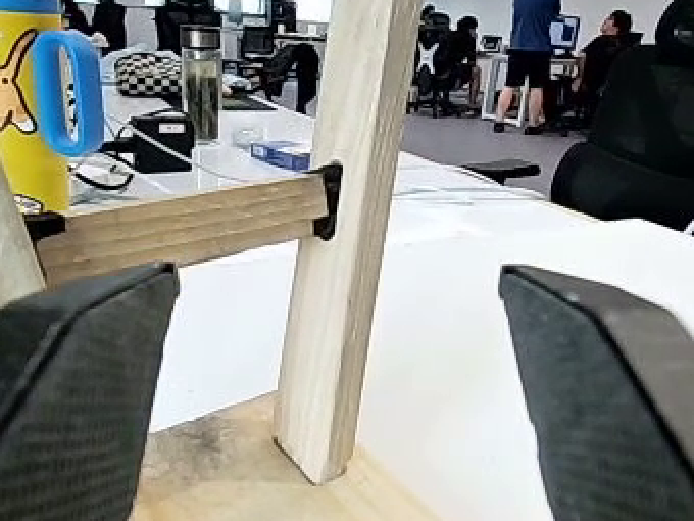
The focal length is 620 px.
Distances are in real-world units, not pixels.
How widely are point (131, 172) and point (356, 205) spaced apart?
2.046 ft

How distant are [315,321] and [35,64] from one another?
380mm

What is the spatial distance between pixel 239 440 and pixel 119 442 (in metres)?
0.203

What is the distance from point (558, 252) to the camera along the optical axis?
0.618 m

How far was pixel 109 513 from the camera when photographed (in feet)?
0.250

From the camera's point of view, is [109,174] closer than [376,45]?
No

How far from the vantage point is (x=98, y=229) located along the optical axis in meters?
0.189

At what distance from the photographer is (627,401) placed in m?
0.065

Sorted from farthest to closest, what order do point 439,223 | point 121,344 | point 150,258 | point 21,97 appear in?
point 439,223
point 21,97
point 150,258
point 121,344

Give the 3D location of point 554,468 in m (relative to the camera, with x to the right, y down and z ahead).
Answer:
(0.027, 0.027, 0.083)

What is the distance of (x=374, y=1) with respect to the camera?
0.752 feet

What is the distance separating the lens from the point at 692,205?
53.43 inches

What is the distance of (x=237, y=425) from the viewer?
28.2cm

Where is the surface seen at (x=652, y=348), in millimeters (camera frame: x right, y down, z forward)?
(33, 9, 69)

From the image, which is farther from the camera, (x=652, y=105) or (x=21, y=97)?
(x=652, y=105)

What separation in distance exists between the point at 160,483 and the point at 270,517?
47 millimetres

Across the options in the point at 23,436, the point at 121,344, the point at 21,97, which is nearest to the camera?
the point at 23,436

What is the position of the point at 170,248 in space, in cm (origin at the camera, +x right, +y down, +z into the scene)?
(-5.9, -0.4, 20.2)

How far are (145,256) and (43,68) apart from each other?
1.220ft

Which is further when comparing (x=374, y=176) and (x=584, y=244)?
(x=584, y=244)

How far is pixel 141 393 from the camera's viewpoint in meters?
0.087

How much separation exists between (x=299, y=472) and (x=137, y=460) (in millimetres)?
182

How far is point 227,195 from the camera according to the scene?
212 millimetres
